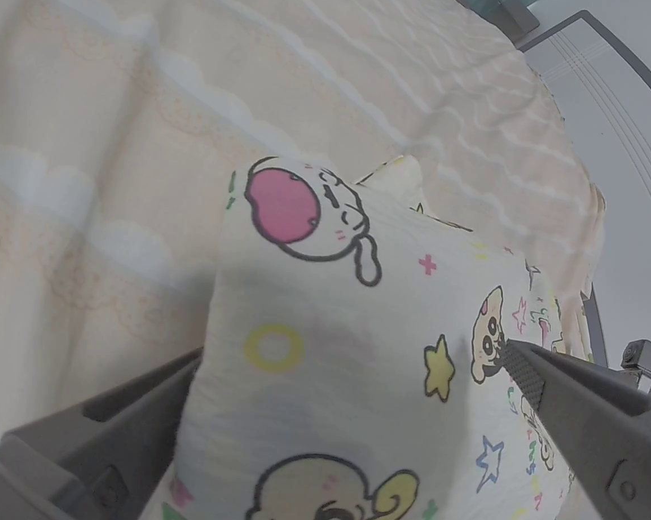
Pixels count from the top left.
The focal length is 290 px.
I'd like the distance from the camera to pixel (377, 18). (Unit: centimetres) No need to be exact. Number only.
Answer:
26
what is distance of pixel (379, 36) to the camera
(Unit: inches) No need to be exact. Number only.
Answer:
9
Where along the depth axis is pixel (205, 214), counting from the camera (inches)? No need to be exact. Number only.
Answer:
4
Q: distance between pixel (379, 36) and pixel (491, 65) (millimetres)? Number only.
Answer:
365
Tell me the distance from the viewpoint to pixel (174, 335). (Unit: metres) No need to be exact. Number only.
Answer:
0.09
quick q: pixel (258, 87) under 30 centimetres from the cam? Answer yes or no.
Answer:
yes
